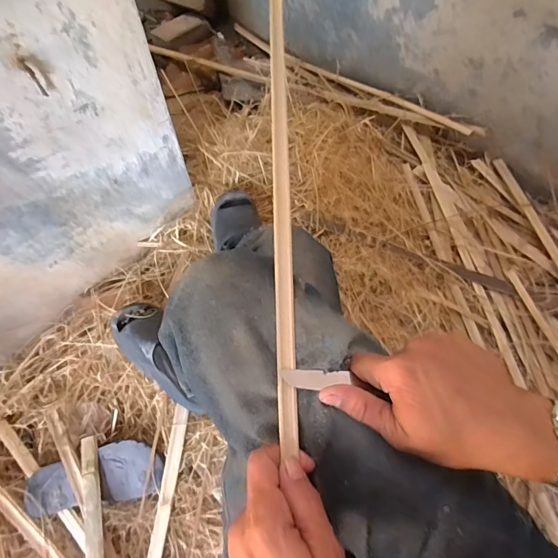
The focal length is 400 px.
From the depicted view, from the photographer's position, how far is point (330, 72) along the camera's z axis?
50.80 inches

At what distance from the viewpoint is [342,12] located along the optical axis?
1.149m

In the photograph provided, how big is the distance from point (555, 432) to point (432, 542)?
0.143 m

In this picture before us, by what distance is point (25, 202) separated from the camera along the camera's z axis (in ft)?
2.212

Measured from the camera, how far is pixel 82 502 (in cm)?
72.9

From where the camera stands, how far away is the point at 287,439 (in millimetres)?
291

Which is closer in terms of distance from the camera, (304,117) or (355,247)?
(355,247)

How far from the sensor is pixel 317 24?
4.069 feet

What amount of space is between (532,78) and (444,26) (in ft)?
0.810

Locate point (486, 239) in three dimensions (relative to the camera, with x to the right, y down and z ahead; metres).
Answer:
(0.500, -0.096, 0.951)

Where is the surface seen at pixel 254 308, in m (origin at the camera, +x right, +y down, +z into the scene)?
(-0.018, 0.023, 0.304)

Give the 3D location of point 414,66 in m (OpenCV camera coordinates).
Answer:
(0.375, -0.588, 1.076)

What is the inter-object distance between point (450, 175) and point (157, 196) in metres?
0.754

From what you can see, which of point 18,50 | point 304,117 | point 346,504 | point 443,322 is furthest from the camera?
point 304,117

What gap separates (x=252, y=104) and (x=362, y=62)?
0.367m

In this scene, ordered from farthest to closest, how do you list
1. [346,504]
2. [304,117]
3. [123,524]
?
[304,117] > [123,524] > [346,504]

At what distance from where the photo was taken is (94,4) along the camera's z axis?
54.8cm

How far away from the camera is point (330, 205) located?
100.5cm

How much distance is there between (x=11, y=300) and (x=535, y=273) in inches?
44.03

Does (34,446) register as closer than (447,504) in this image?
No

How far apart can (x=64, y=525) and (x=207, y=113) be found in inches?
44.25

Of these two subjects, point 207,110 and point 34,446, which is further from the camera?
point 207,110

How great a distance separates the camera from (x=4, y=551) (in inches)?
28.90
